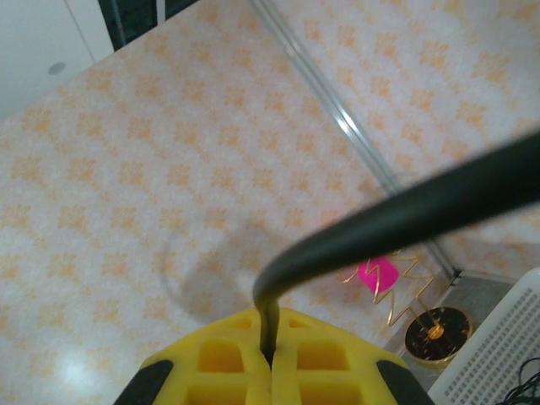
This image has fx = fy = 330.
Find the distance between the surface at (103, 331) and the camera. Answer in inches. 25.7 in
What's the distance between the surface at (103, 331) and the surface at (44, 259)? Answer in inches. 7.1 in
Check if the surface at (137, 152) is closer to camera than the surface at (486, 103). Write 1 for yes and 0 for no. 0
